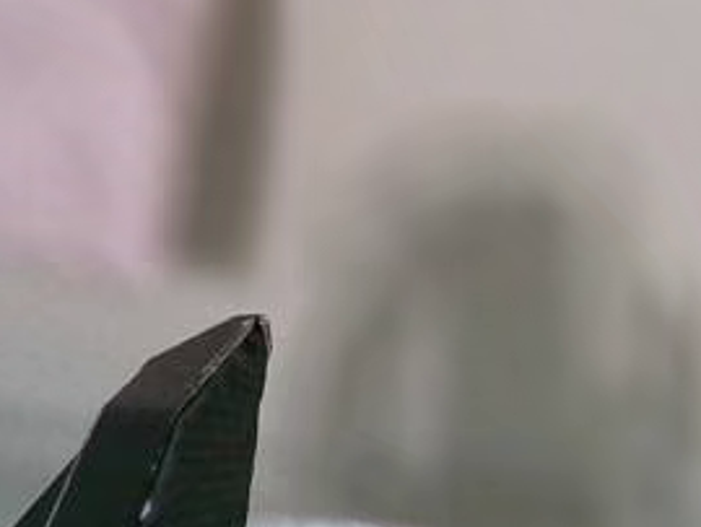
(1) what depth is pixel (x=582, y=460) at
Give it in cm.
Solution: 26
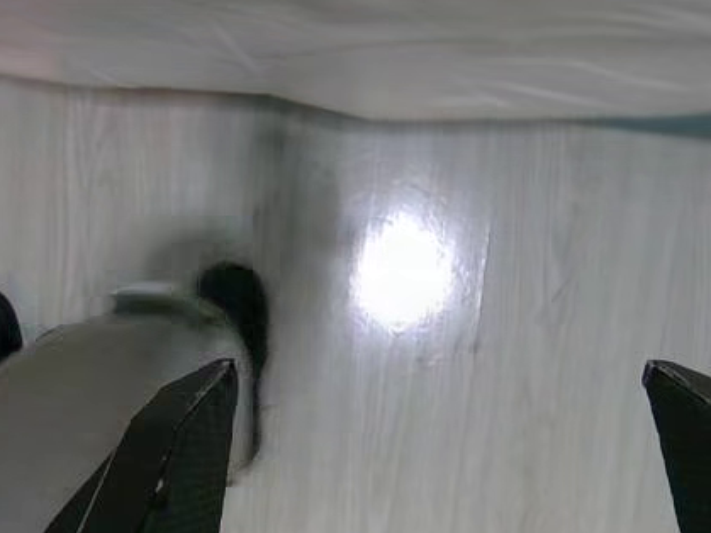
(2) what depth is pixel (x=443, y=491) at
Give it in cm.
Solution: 63
